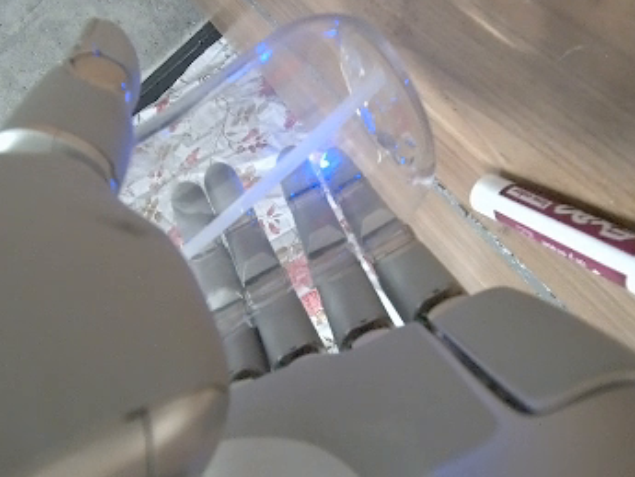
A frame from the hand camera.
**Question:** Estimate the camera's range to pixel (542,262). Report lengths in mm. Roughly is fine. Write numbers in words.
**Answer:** Two hundred thirty-two millimetres.

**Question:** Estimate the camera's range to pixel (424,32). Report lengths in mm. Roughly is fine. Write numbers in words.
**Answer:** One hundred eighty-seven millimetres.

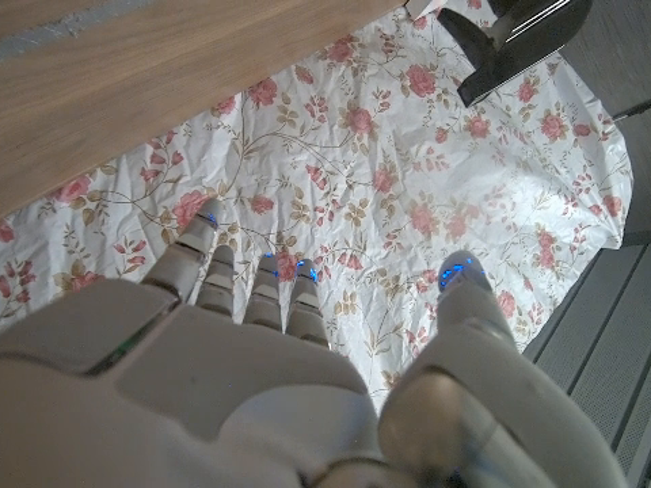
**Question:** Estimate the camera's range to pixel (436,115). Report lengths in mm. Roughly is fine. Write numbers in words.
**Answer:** Seven hundred three millimetres.

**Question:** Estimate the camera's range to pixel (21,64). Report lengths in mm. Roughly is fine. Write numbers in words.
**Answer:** Two hundred forty-three millimetres.

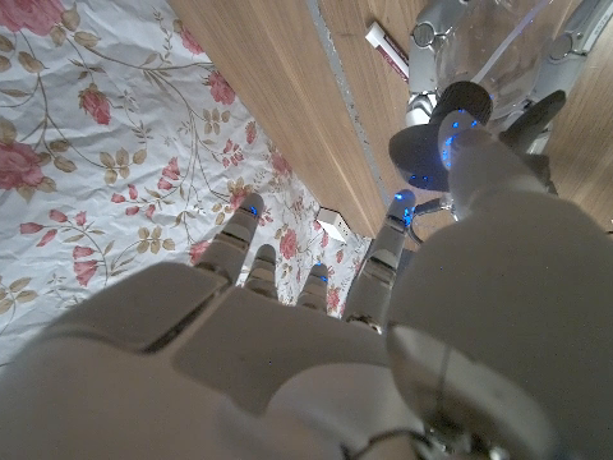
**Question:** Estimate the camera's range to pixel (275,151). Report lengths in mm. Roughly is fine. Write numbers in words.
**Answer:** Seven hundred two millimetres.

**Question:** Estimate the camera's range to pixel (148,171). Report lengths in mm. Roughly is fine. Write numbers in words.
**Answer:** Four hundred eighty-nine millimetres.

